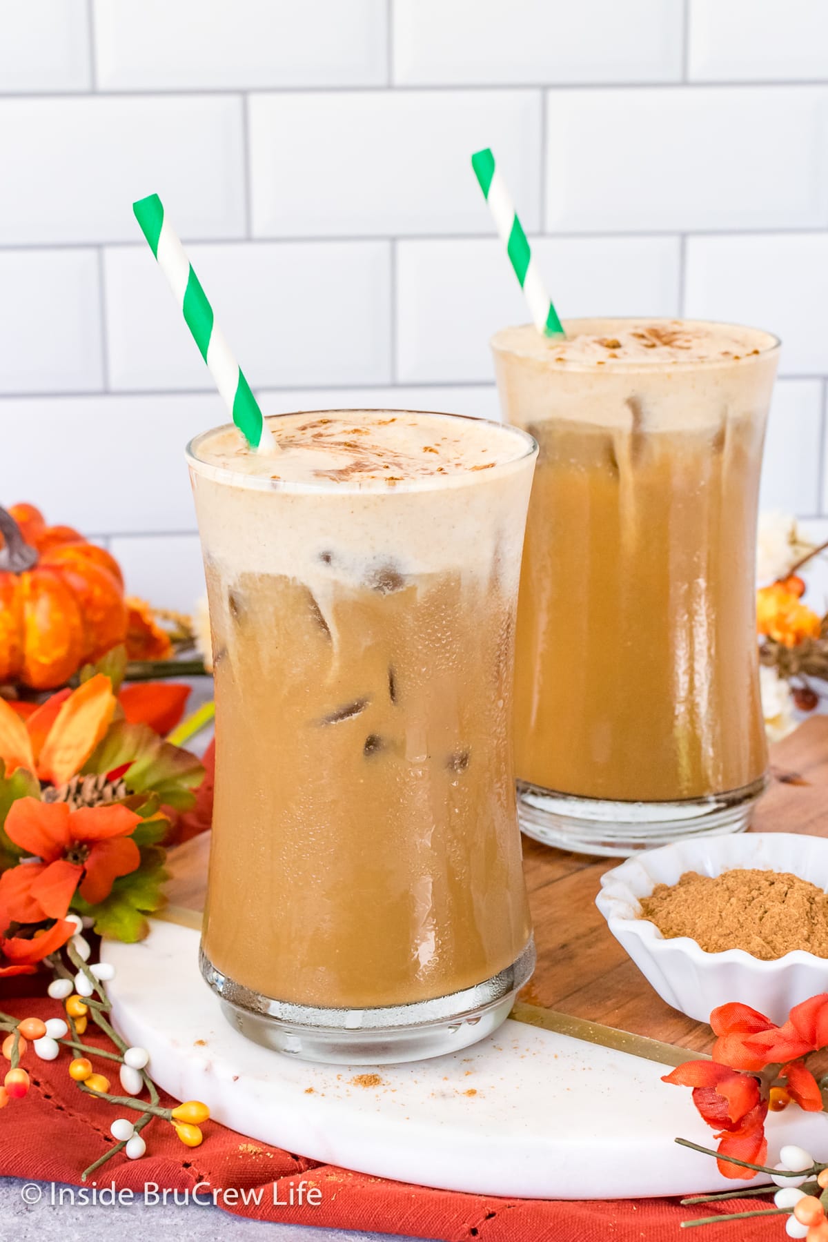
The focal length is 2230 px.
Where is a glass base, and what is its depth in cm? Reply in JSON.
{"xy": [371, 1022], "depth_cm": 51.5}
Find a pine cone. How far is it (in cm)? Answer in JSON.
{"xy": [87, 791], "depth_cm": 60.8}
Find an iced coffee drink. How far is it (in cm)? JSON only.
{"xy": [364, 729], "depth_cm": 50.3}
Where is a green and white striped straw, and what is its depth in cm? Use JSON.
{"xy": [203, 323], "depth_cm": 51.9}
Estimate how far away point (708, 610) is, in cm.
61.3
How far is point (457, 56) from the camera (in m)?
0.910
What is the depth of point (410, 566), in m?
0.493
